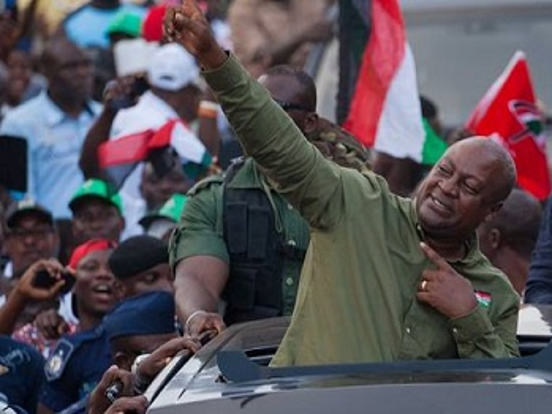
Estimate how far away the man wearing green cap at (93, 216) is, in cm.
2140.6
